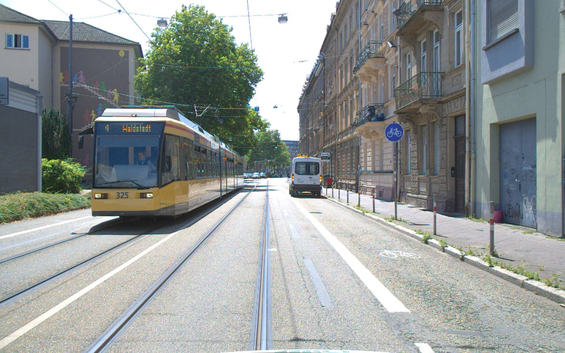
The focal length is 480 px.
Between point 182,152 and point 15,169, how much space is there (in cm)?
1530

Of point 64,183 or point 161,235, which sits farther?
point 64,183

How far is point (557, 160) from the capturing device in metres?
10.9

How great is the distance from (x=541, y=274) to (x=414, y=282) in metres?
1.81

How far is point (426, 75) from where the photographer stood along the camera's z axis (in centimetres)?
1983

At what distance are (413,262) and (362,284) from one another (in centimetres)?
215

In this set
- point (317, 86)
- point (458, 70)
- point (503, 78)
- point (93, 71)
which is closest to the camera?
point (503, 78)

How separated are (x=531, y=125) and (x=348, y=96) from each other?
26398 mm

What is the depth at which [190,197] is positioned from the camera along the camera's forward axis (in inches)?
605

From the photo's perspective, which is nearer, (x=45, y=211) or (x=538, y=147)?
(x=538, y=147)

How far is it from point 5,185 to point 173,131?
15.2 m

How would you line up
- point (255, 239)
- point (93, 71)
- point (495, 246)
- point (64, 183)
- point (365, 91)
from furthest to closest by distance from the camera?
1. point (93, 71)
2. point (365, 91)
3. point (64, 183)
4. point (255, 239)
5. point (495, 246)

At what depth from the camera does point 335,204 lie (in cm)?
2437

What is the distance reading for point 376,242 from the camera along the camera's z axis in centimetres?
1089

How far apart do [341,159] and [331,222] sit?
1129 inches

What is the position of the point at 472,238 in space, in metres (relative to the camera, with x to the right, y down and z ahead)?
(4.23, 1.41, 10.85)

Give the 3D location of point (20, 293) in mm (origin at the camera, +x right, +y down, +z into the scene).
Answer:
(-3422, 1465, 6098)

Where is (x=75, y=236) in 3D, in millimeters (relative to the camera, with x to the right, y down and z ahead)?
(-5142, 1463, 11557)

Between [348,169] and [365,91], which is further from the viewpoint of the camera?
[348,169]

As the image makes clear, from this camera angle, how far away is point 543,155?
1150 cm

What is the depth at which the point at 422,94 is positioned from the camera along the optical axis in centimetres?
2058

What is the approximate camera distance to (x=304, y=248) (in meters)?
9.75

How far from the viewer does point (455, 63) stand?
17208mm
